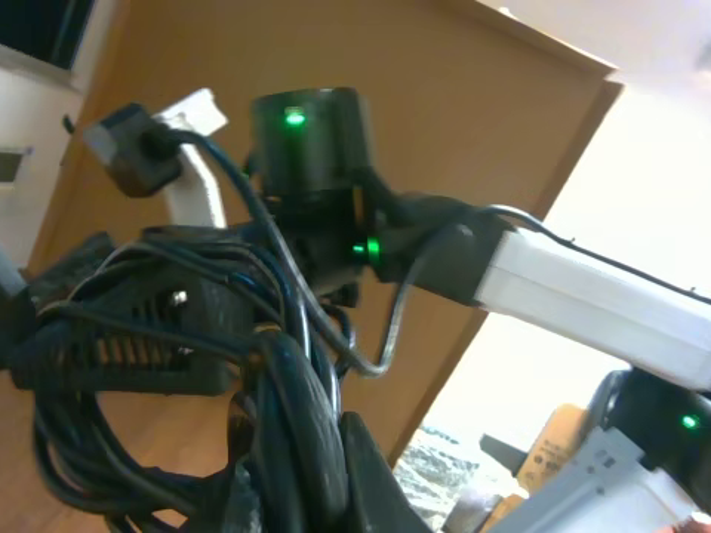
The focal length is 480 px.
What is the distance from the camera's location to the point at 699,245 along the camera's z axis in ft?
8.465

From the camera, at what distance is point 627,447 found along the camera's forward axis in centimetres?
36.8

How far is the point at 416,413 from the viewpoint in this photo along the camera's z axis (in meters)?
0.949

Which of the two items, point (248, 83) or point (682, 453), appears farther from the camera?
point (248, 83)

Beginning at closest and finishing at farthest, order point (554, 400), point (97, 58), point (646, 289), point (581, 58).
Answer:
point (646, 289) < point (581, 58) < point (97, 58) < point (554, 400)

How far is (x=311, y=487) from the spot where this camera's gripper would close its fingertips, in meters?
0.027

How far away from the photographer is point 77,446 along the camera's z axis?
0.162 m

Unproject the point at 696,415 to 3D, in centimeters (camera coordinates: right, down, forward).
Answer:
(23.5, 10.3, 34.7)

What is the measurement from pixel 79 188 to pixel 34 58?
24.0 centimetres

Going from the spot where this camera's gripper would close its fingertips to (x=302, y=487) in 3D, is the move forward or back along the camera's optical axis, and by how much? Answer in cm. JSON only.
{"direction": "back", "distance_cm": 2.8}

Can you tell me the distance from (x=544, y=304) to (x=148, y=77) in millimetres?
832

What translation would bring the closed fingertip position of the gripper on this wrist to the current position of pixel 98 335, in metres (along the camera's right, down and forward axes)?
(-0.091, -0.007, 0.083)

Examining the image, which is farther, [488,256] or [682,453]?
[682,453]

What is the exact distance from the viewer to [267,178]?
0.291 m

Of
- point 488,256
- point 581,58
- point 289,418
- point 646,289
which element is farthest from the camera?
point 581,58

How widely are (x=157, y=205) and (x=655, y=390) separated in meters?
0.831

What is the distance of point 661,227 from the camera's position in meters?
2.559

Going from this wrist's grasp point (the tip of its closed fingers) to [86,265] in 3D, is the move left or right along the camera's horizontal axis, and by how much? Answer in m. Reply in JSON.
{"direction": "left", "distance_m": 0.143}

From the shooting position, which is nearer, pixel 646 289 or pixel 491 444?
pixel 646 289

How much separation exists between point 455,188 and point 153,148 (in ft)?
2.291

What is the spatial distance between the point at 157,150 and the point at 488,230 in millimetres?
197

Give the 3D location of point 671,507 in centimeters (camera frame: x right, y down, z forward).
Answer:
(22.4, 17.1, 35.5)

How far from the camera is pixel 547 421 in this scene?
2409 mm

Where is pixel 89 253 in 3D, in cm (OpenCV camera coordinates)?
(-15.4, -0.7, 26.6)

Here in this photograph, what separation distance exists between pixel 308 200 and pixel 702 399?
305 mm

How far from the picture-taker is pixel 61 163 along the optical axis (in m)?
0.890

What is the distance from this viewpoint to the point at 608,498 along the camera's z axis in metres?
0.363
